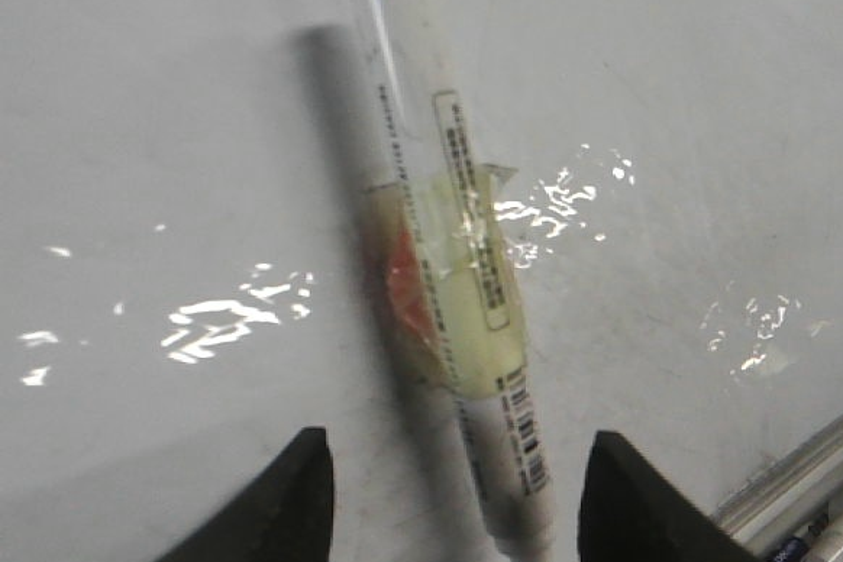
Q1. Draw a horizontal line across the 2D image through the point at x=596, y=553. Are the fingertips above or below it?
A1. Above.

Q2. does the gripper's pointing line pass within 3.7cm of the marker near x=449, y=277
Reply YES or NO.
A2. YES.

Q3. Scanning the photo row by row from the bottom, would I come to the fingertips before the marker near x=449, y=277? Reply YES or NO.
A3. YES.

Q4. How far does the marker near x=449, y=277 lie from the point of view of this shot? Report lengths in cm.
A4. 13.0cm.

